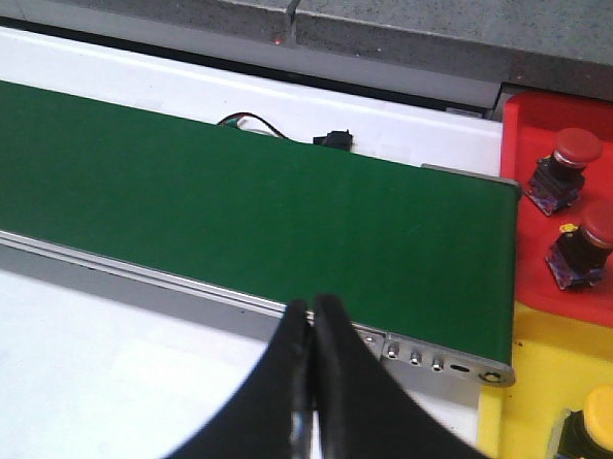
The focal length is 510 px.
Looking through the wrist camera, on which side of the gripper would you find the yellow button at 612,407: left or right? Right.
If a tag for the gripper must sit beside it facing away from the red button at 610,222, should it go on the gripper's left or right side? Left.
